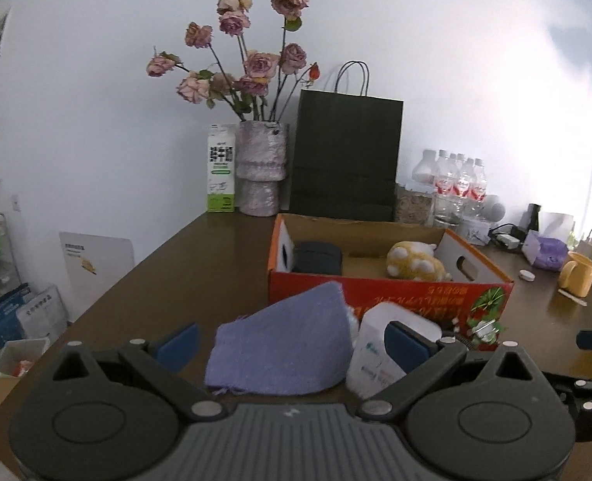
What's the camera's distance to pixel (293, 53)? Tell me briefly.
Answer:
Pixel (293, 53) sits about 532 millimeters away.
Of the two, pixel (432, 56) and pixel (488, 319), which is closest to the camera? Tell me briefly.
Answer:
I'd say pixel (488, 319).
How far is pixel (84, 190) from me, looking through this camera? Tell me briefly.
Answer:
About 875 millimeters.
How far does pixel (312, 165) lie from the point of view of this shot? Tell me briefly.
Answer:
Depth: 681 millimeters.
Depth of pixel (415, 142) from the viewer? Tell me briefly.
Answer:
That's 736 millimeters.
